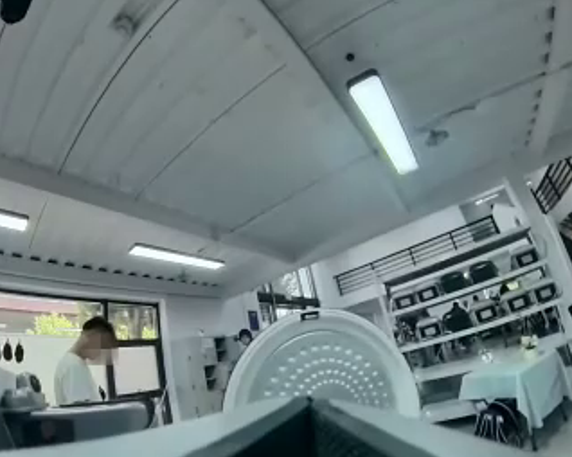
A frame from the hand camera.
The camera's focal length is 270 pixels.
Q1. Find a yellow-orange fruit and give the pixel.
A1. can't see any yellow-orange fruit

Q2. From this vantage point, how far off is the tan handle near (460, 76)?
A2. not in frame

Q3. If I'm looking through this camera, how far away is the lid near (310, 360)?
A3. roughly 0.32 m

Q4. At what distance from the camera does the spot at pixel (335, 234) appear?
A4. roughly 4.05 m

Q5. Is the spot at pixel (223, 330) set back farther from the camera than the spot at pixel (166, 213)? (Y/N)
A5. Y

